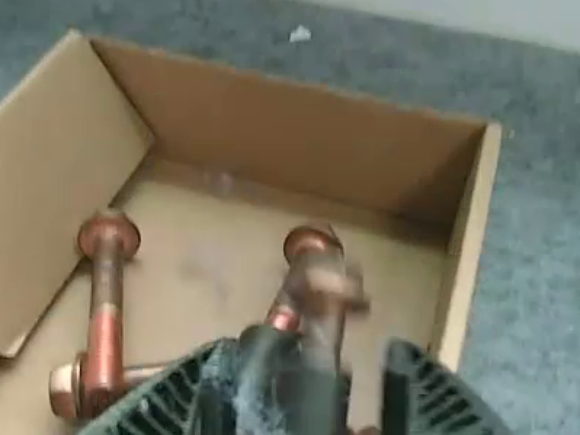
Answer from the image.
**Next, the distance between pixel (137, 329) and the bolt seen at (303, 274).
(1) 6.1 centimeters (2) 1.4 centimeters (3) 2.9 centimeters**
(1) 6.1 centimeters

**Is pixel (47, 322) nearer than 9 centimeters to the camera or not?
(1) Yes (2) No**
(2) No

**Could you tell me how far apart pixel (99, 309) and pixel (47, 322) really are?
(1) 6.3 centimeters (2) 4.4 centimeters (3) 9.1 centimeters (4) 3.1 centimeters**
(4) 3.1 centimeters

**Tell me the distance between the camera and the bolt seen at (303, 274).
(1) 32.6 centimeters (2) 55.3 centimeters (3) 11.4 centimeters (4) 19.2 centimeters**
(4) 19.2 centimeters

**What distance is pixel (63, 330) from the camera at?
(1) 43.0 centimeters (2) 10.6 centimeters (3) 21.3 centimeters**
(3) 21.3 centimeters

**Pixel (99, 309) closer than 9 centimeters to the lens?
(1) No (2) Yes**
(1) No

